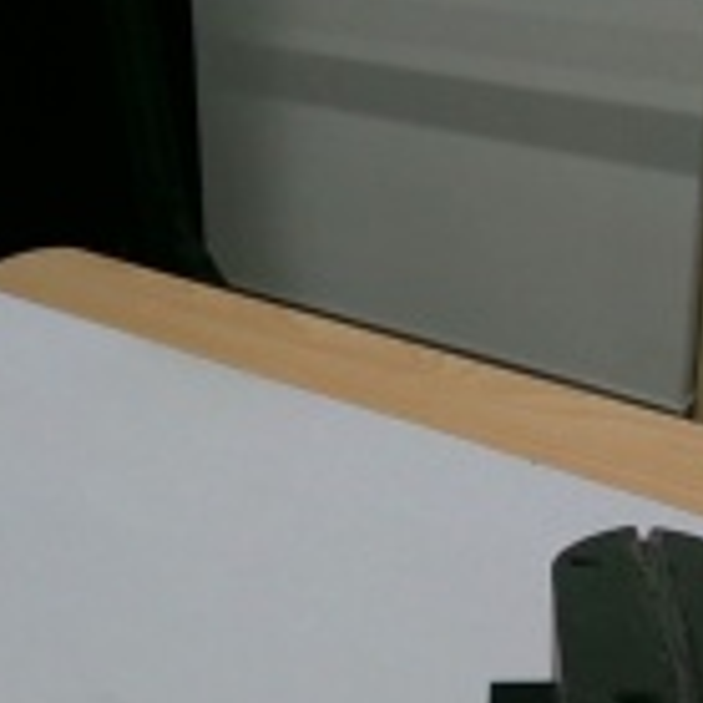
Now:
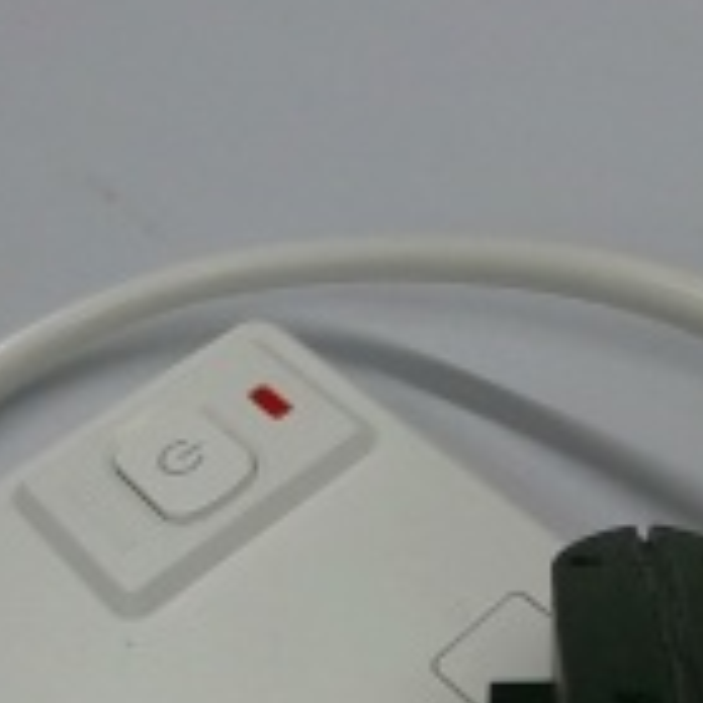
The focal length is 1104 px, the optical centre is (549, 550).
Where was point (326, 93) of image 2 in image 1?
[288, 633]
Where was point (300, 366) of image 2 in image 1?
out of view
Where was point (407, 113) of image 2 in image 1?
[344, 652]
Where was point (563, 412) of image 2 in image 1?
out of view
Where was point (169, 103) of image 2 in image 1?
[174, 635]
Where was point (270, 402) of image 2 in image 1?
out of view
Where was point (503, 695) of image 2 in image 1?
on the gripper
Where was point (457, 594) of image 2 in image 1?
out of view
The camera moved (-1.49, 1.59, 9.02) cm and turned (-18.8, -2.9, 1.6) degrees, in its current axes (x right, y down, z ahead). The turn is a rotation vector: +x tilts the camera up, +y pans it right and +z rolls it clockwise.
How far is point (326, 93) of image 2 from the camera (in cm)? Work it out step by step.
Same point in image 1: (288, 633)
Lens distortion: small
Without the rotation = (288, 633) rotated by (18.8, 2.9, -1.6) degrees = (338, 272)
Shift in y = 272 - 93 = 179 px
Pixels from centre = 272 - 550 = -278 px
Depth = (focal length × move down - pixels from centre × move ahead) / shift = (1104 × 1.59 - (-278) × 9.02) / 179 = (1755.36 - (-2507.56)) / 179 = 4262.92 / 179 = 23.8 cm
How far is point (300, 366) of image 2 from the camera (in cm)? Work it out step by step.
Same point in image 1: out of view, so can't triangulate
Depth by eye ≈ 14.8 cm
